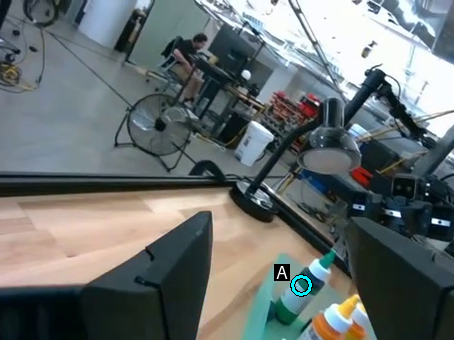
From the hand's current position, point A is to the right.
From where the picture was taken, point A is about 383 millimetres away.
